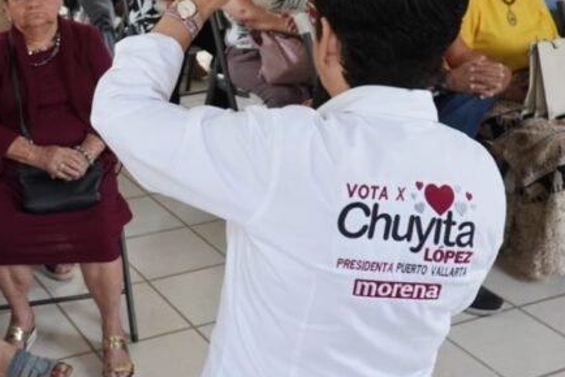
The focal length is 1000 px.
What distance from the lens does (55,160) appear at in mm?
2695

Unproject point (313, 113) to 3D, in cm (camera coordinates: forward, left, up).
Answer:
(121, -4, 9)

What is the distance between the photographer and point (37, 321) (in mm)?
3052

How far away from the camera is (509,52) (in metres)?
3.69

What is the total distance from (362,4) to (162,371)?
73.5 inches

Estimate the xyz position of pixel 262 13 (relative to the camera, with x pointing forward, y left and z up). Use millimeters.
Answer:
(3740, 74, 659)

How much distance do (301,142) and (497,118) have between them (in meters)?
2.63

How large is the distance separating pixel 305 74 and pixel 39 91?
3.95 feet

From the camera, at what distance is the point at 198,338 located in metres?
3.04

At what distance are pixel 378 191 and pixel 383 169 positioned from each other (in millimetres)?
26

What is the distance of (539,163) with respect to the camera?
351 centimetres

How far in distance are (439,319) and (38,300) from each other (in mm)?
2018

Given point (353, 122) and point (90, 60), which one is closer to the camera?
point (353, 122)

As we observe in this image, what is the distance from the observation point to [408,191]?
1200 millimetres

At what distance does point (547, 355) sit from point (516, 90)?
1.06 m

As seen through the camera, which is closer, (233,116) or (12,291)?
(233,116)

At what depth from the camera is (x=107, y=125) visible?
1.18m

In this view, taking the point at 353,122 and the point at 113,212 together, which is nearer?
the point at 353,122

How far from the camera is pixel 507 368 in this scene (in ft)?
9.99

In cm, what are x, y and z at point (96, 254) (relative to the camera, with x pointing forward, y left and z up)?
(279, 52, -19)

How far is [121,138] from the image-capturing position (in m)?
1.17
